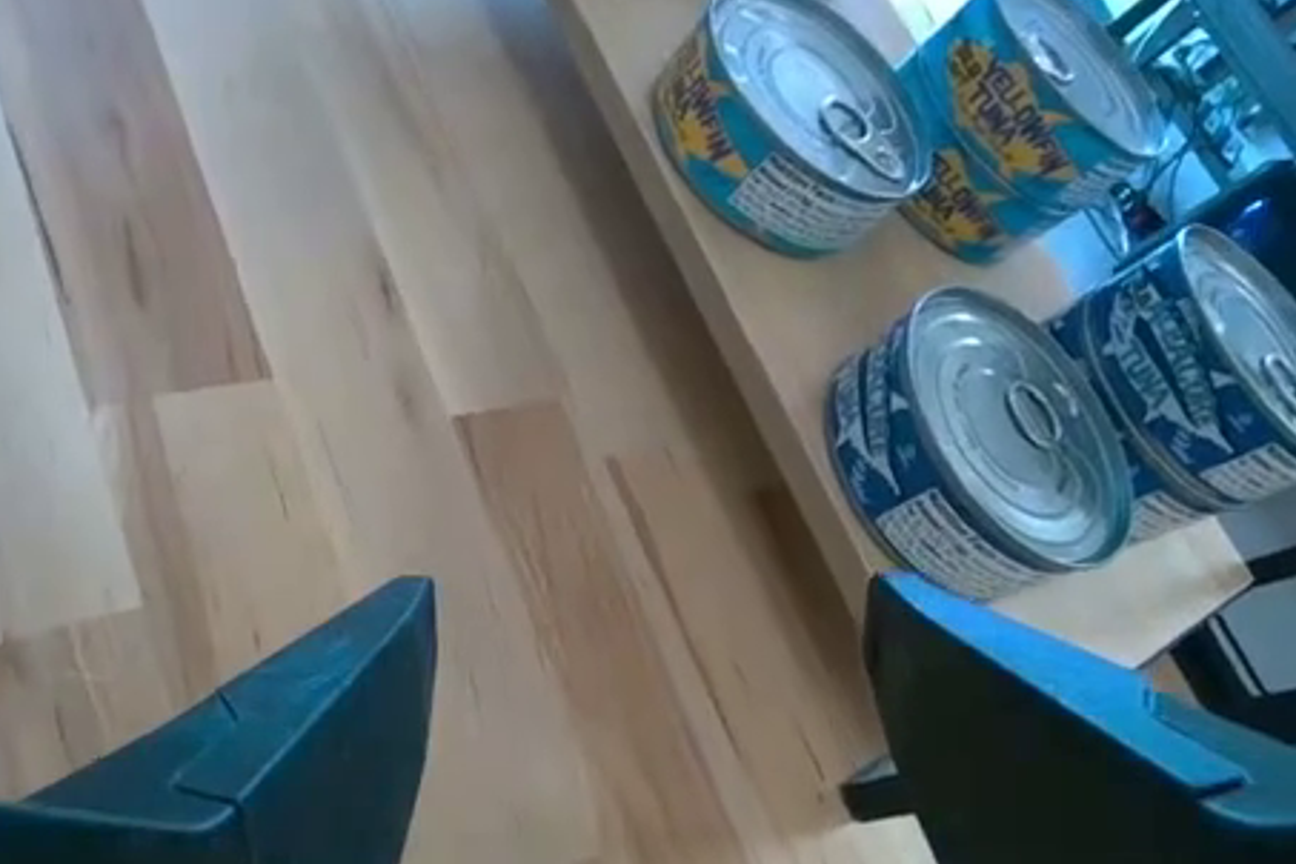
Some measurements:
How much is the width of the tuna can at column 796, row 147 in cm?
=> approximately 7.6 cm
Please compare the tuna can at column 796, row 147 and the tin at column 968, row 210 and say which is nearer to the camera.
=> the tuna can
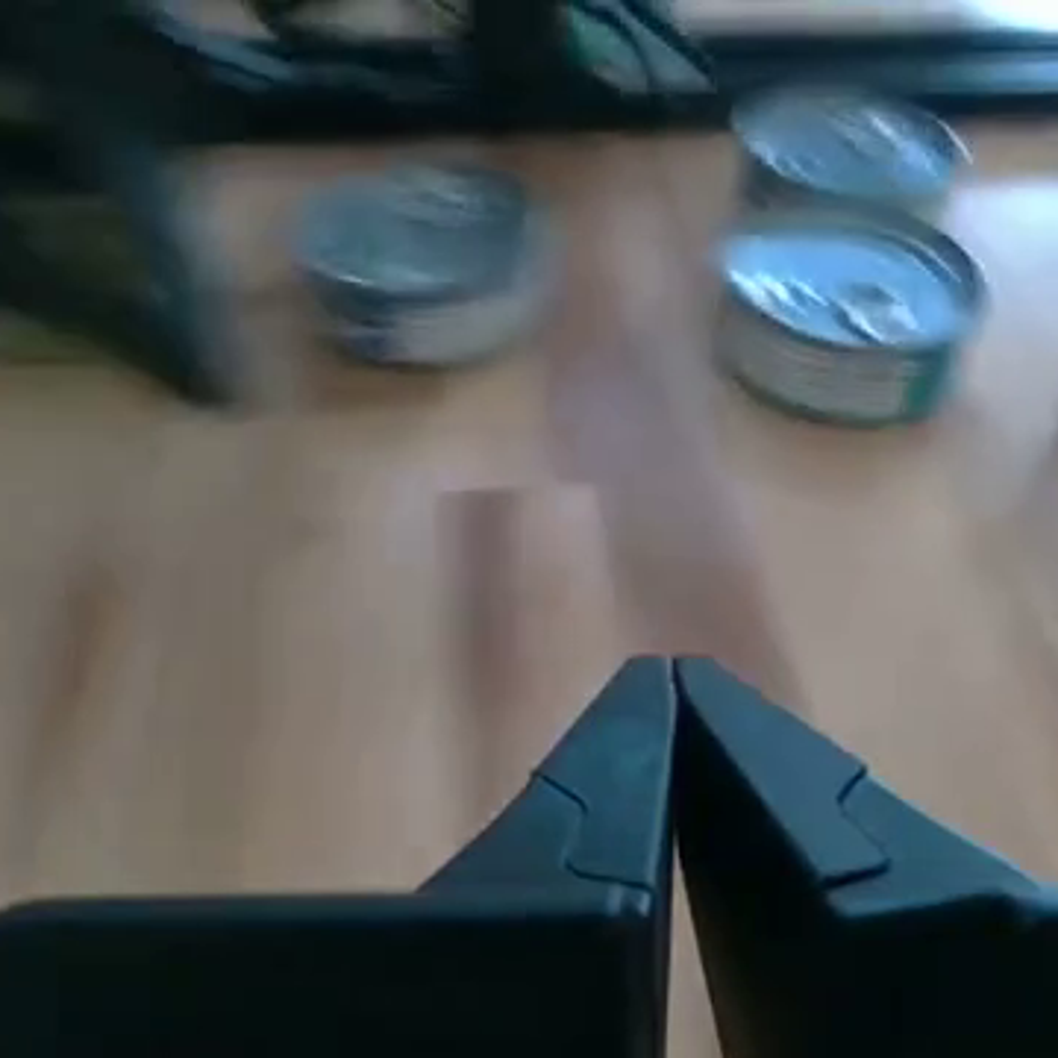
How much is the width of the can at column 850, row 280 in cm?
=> approximately 8.1 cm
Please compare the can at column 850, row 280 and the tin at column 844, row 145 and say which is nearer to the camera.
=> the can
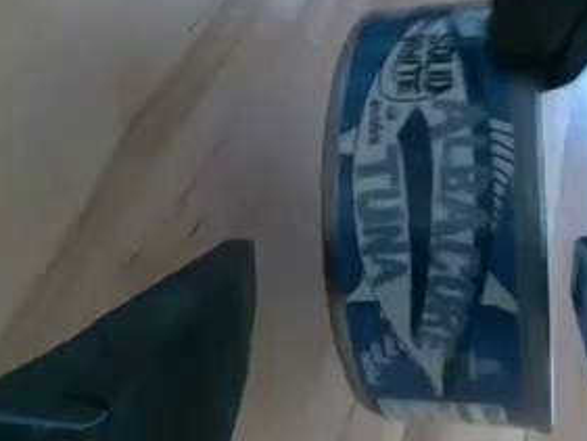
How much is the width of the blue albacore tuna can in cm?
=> approximately 3.3 cm
